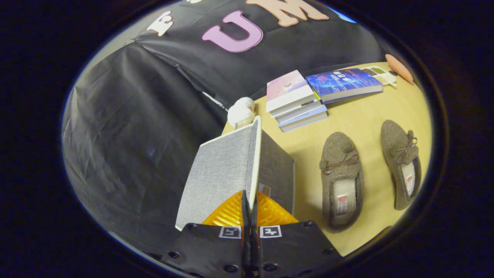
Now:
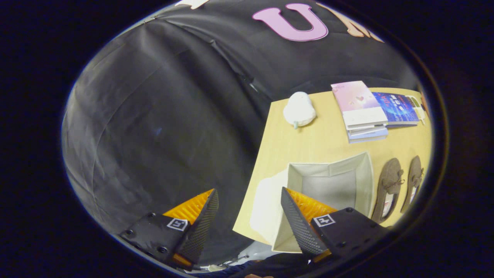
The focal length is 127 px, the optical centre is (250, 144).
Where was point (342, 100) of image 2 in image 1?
[270, 93]
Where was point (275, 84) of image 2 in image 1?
[233, 96]
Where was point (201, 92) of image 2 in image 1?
[166, 109]
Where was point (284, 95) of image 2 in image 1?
hidden
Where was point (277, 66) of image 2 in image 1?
[230, 79]
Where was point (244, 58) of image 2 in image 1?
[203, 77]
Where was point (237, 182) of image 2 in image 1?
hidden
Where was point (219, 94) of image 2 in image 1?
[181, 109]
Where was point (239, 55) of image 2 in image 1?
[198, 76]
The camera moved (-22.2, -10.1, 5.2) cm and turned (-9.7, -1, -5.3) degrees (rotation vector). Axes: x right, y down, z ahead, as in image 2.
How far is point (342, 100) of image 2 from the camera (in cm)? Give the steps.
Match in image 1: (270, 93)
Lens distortion: too large to triangulate
Estimated depth ≈ 34.2 cm
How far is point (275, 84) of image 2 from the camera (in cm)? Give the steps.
Match in image 1: (233, 96)
Lens distortion: too large to triangulate
Estimated depth ≈ 71.1 cm
